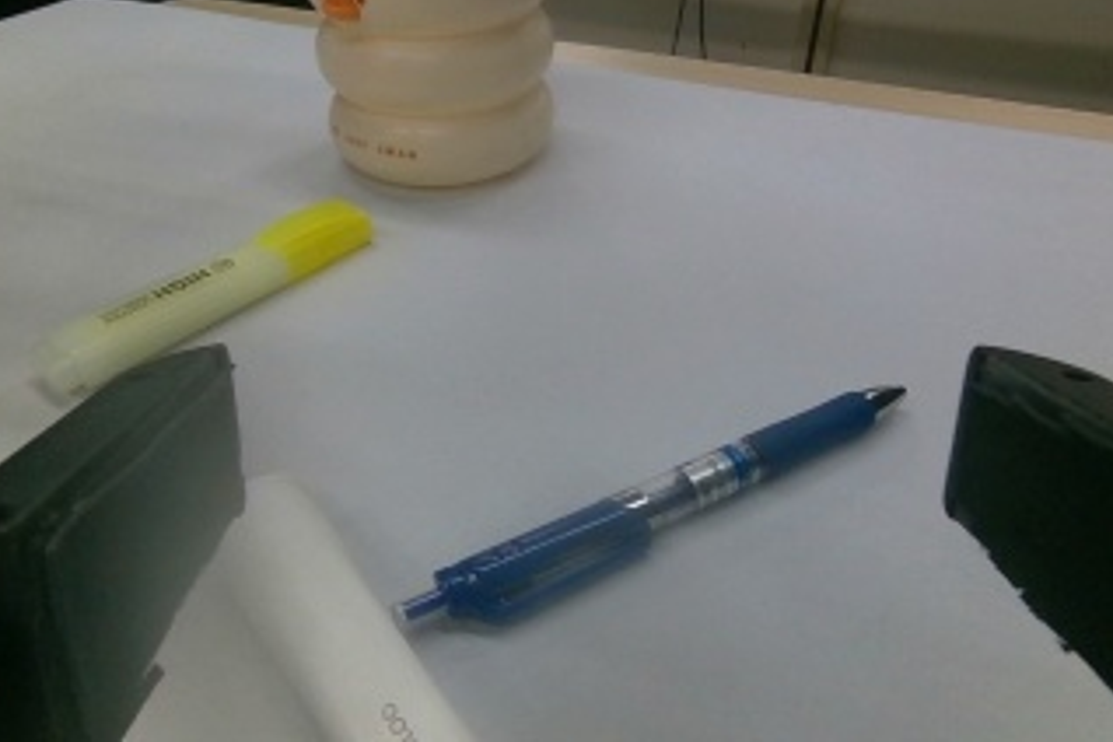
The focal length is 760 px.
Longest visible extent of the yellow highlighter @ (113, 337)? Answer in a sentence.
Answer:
Taking its longest dimension, the yellow highlighter @ (113, 337) measures about 11.9 cm.
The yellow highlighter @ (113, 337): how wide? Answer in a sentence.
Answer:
The real-world width of the yellow highlighter @ (113, 337) is close to 1.9 cm.
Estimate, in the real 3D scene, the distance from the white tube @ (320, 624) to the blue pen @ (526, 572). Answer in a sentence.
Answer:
Going straight from the white tube @ (320, 624) to the blue pen @ (526, 572) covers 4.5 cm.
